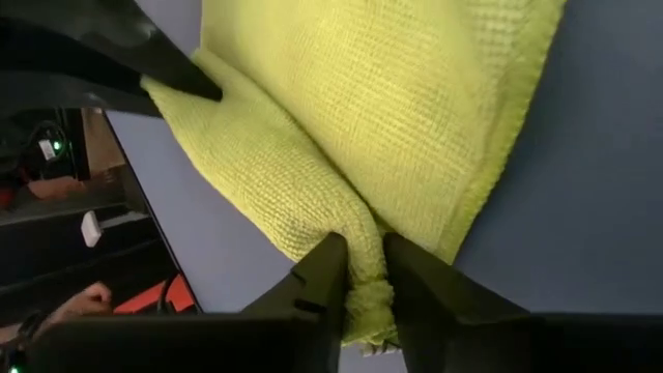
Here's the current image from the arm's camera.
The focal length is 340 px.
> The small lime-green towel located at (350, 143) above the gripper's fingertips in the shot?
Yes.
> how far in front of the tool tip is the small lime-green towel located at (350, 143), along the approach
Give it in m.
0.018 m.
